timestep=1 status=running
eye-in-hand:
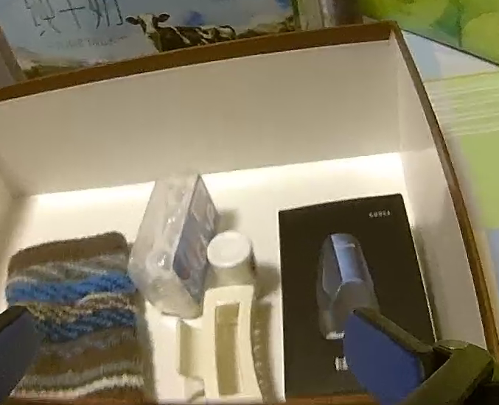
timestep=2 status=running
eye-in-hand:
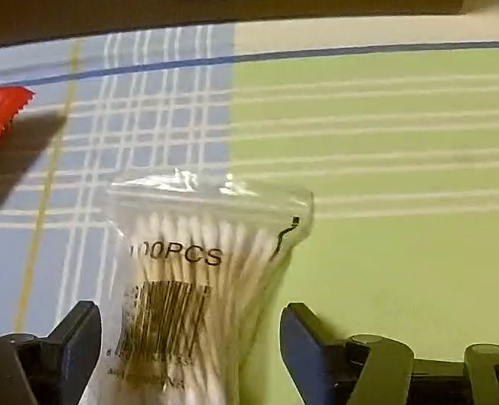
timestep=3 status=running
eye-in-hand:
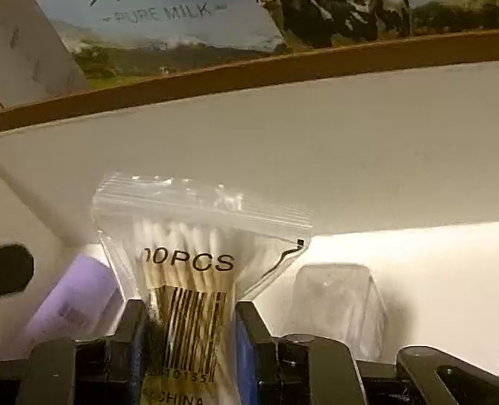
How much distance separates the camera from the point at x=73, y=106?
23 centimeters.
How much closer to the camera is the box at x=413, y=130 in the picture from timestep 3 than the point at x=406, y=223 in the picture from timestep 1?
10 centimeters.
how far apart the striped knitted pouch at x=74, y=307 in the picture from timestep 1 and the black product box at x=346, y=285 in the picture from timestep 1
17 centimeters.
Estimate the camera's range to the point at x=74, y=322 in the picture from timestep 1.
34 centimeters.
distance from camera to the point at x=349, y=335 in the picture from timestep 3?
20 centimeters.
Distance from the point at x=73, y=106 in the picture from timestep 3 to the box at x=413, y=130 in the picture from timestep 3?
15 centimeters.
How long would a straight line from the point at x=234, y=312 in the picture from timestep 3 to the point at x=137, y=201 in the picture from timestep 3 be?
5 centimeters.
